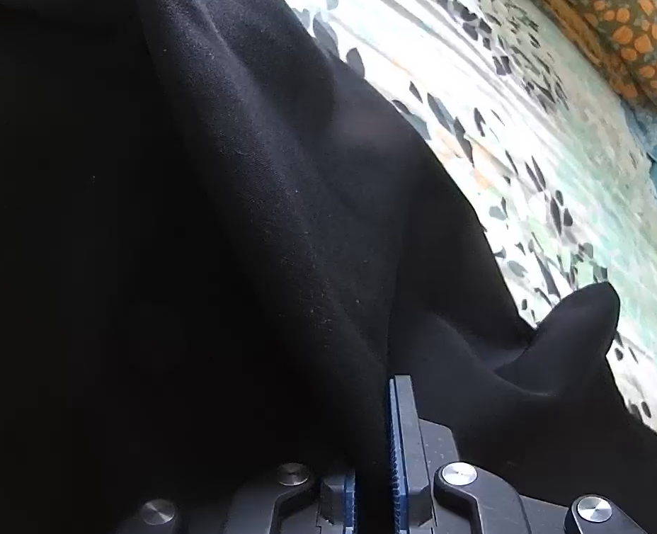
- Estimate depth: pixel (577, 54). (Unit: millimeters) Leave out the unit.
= 831
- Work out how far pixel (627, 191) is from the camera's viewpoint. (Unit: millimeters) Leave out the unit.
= 626
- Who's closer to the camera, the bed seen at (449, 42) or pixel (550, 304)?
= pixel (550, 304)
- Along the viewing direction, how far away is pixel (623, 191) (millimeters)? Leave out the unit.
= 606
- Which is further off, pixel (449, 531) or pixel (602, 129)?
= pixel (602, 129)
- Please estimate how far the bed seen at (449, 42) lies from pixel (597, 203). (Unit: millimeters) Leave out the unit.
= 286
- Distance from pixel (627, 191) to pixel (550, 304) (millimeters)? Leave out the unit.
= 515
